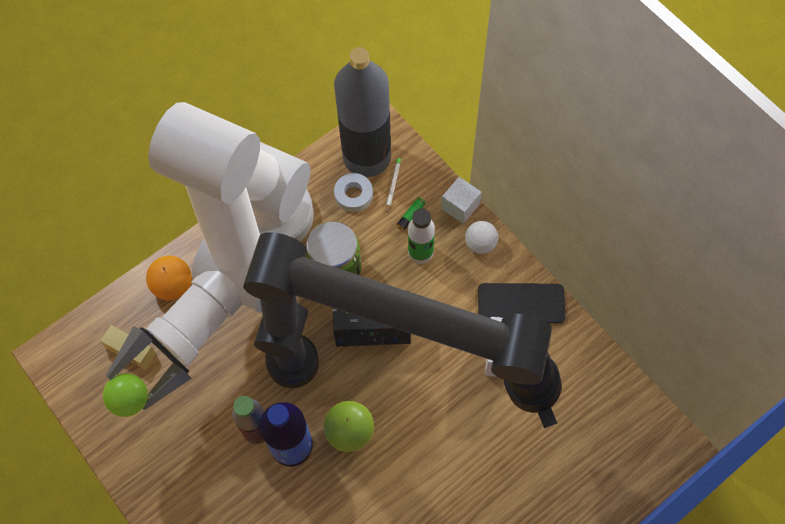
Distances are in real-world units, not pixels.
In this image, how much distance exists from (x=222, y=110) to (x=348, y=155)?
1.169 m

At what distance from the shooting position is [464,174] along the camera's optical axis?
2.767 meters

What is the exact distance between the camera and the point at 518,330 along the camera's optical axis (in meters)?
1.284

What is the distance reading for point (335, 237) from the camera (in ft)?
5.493

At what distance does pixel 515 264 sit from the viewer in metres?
1.765

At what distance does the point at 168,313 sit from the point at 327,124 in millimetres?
1392

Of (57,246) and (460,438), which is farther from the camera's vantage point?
(57,246)

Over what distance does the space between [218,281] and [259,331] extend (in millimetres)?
99

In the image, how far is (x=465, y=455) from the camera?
163.4cm

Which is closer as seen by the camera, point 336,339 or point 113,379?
point 113,379

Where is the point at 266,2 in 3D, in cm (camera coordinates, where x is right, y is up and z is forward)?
(-37.1, 76.0, 300.5)

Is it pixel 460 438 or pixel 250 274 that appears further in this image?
pixel 460 438

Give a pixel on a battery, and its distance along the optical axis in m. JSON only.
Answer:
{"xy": [408, 214], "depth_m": 1.786}

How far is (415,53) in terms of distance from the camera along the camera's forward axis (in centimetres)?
292.6

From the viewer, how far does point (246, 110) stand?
2.858 meters

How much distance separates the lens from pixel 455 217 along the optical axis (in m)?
1.797

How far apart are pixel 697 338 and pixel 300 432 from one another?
95.7 centimetres

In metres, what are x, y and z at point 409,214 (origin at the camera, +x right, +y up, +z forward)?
(0.029, 0.083, 1.786)
